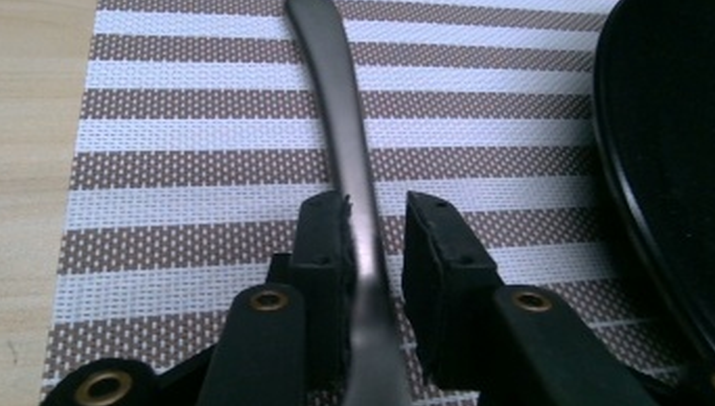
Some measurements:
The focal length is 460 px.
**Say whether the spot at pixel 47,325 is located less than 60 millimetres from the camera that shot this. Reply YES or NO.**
NO.

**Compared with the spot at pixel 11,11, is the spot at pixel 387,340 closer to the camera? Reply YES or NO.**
YES.

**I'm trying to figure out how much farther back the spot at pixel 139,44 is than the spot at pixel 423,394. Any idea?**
47 millimetres.

